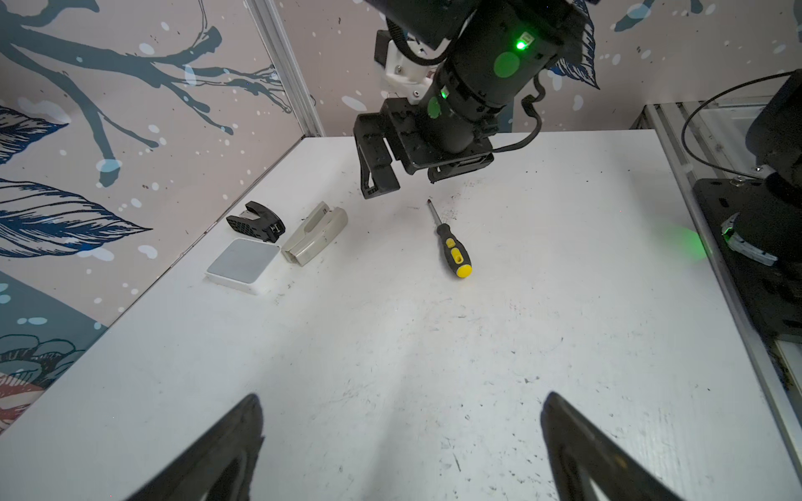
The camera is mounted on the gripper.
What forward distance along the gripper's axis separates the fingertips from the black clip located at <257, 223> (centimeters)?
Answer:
35.3
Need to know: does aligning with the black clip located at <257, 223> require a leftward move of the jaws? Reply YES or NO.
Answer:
YES.
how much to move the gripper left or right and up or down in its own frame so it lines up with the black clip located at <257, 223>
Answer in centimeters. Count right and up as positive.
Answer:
[-22.5, -8.6]
